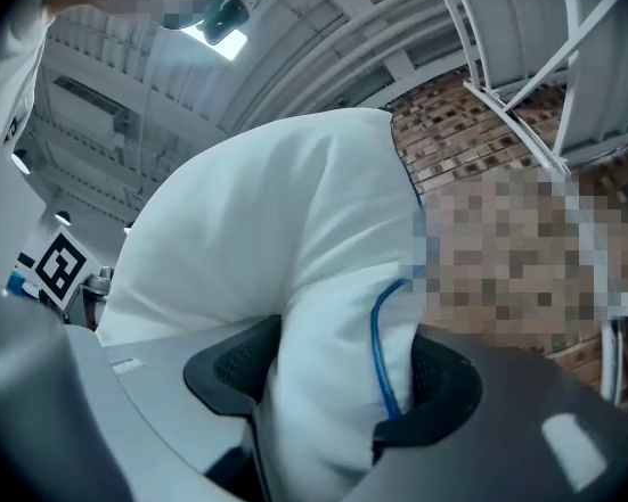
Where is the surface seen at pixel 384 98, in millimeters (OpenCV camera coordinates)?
(493, -1087, 888)

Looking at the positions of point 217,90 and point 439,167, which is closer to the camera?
point 439,167

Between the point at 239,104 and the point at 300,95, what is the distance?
0.889m

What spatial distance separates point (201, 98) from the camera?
1.309m

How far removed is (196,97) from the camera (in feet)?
4.230

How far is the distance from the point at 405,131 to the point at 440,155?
0.287m

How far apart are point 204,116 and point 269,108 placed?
1010 millimetres

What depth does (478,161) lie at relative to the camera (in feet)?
1.372

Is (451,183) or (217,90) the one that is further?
(217,90)

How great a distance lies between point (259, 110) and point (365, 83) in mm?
1055

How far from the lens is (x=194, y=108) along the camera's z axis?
1.411m

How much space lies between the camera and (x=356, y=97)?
1301 millimetres

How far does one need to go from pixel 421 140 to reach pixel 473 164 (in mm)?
294

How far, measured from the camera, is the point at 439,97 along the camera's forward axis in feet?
1.874

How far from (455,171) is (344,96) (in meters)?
1.521

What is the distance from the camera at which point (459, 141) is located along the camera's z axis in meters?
0.479

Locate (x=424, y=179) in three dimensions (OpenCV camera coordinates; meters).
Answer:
(0.447, -0.286, 0.576)

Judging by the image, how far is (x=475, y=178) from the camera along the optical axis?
42.2 centimetres

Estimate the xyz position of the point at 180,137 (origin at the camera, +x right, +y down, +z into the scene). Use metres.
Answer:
(-1.822, -1.459, 1.696)

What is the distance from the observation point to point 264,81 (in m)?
1.190
